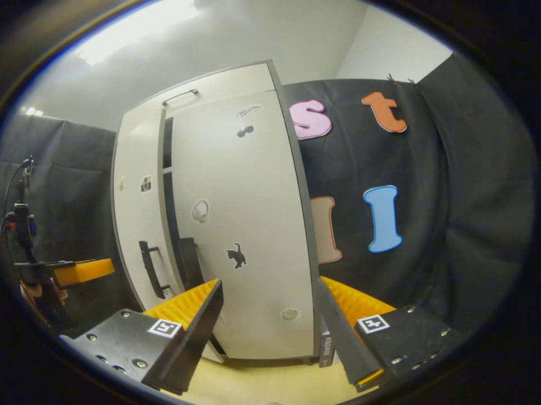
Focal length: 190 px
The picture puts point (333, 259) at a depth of 25.1 inches.
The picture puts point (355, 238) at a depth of 24.3 inches.
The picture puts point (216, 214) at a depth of 13.7 inches.
